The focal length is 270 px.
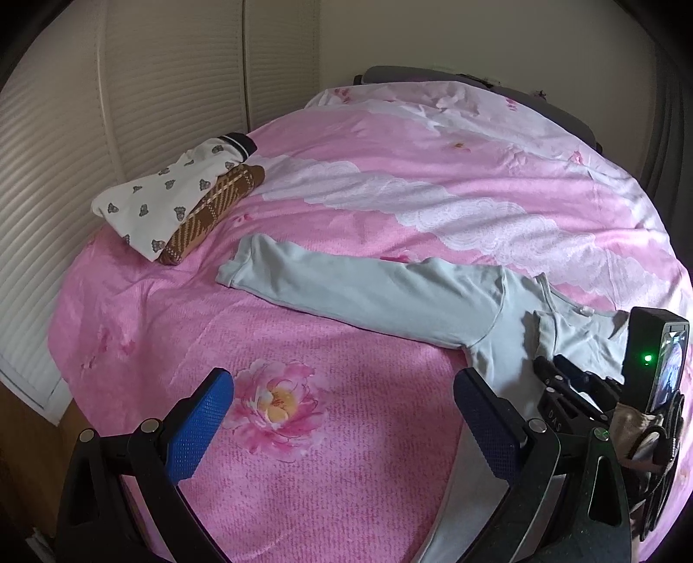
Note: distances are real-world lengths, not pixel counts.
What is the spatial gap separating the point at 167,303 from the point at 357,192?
316mm

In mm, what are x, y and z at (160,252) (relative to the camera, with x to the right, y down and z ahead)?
(-254, -57, 304)

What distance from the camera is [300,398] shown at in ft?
0.614

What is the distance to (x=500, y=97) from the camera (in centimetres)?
53.9

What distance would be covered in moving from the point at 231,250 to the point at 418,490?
333 mm

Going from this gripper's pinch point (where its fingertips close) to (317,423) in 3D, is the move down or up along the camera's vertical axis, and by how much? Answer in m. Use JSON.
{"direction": "down", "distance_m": 0.058}

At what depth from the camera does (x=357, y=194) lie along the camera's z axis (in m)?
0.399

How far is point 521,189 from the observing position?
15.31 inches

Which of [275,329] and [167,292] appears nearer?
[275,329]

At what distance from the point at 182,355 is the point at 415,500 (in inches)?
8.71

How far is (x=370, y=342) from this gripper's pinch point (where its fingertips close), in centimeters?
10.1

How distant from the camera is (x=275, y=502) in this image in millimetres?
139

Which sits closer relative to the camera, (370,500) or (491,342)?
(370,500)

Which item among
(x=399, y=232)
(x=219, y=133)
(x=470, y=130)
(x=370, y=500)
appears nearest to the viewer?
(x=370, y=500)

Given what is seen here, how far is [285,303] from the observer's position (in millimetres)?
256

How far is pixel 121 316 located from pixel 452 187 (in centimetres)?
53.6

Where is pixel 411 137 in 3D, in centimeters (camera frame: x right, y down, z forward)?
(15.8, -36.0, 52.5)

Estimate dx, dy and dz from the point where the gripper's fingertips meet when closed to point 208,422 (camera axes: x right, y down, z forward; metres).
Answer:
(-0.051, 0.014, -0.048)

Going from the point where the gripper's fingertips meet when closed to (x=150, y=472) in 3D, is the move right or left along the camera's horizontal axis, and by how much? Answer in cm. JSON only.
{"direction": "left", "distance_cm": 5.0}

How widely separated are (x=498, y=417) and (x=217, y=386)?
104 millimetres

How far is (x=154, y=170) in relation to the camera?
89.5cm

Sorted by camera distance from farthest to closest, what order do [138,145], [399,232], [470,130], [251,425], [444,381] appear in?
[138,145] → [470,130] → [399,232] → [444,381] → [251,425]

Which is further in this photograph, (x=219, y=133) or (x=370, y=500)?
(x=219, y=133)

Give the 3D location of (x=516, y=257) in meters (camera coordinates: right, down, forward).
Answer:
(0.245, -0.051, 0.319)

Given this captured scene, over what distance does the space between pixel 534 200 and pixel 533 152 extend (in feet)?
0.758

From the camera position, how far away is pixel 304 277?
27.4cm

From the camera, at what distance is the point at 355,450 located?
0.530 ft
